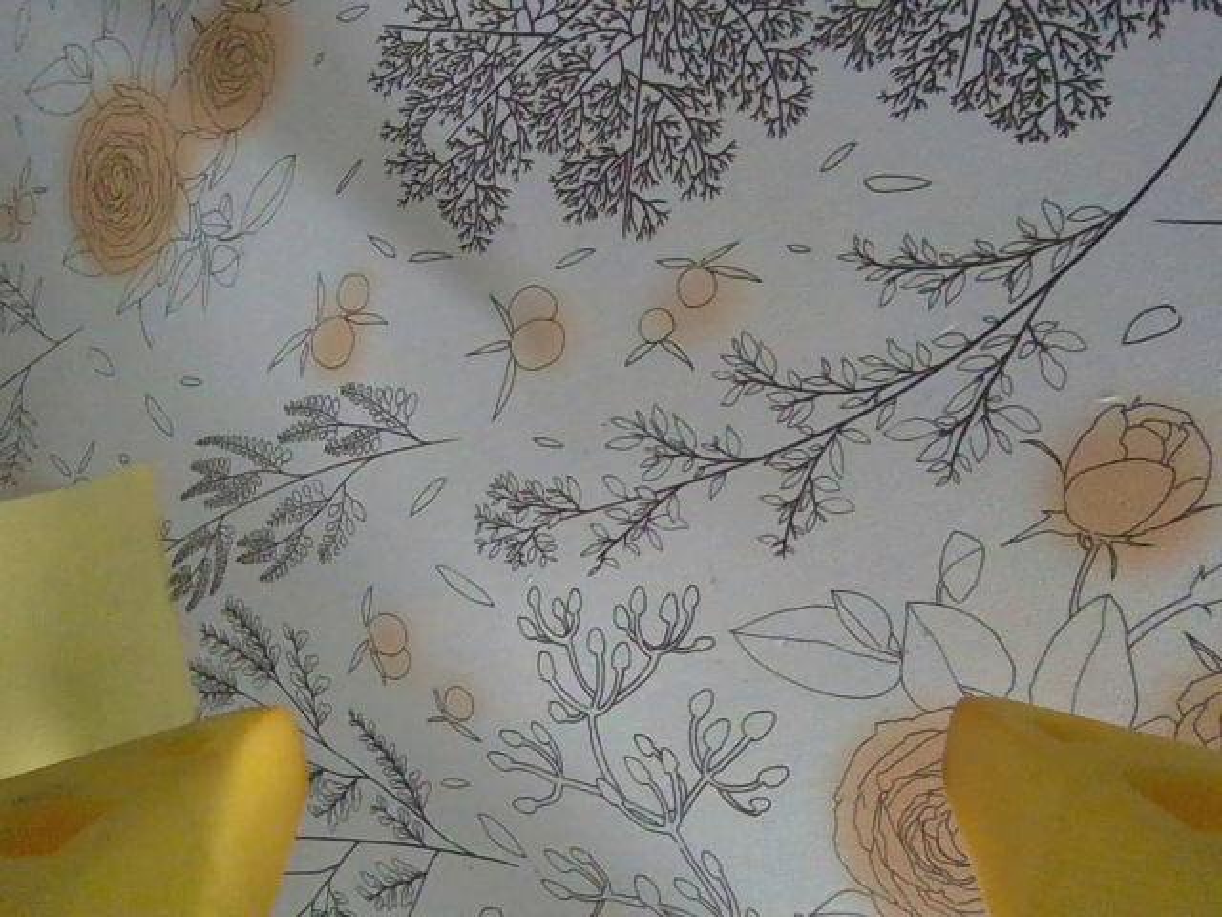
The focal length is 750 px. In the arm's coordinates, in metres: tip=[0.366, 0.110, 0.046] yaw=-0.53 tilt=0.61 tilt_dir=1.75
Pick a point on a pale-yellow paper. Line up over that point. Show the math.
Pale-yellow paper: pixel (96, 677)
Spot straight below the gripper: (706, 675)
Gap right in the image ≈ -0.159 m
Gap up in the image ≈ -0.015 m
Image right, in the arm's axes = (cos(yaw), sin(yaw)) = (cos(-0.53), sin(-0.53)) = (0.863, -0.506)
Image up, in the arm's axes = (-sin(yaw), cos(yaw)) = (0.506, 0.863)
Move = gap right × image right + gap up × image up = -0.159 × (0.863, -0.506) + (-0.015) × (0.506, 0.863) = (-0.145, 0.068) m
Goal = tip + move = (0.366, 0.110) + (-0.145, 0.068) = (0.221, 0.178) m
Length of the move = √((-0.145)² + 0.068²) = 0.160 m
Lined up before moving (within 0.02 m)? 0.160 ≥ 0.02, so no
